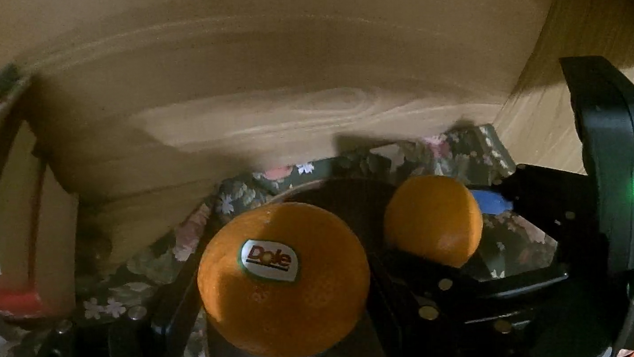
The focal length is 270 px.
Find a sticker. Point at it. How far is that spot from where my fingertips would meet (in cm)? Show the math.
Where the fingertips would meet: pixel (283, 258), depth ≈ 13.1 cm
Sticker: pixel (272, 260), depth ≈ 8.4 cm
Forward = object depth − fingertip depth = 8.4 − 13.1 = -4.7 cm
Right of the fingertips ≈ -0.3 cm
Down from the fingertips ≈ -1.2 cm
Distance = √(forward² + right² + down²) = √((-4.7)² + (-0.3)² + (-1.2)²) = 4.9 cm
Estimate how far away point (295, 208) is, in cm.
10.2
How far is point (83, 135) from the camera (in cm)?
13.8
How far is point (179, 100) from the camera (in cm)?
15.0
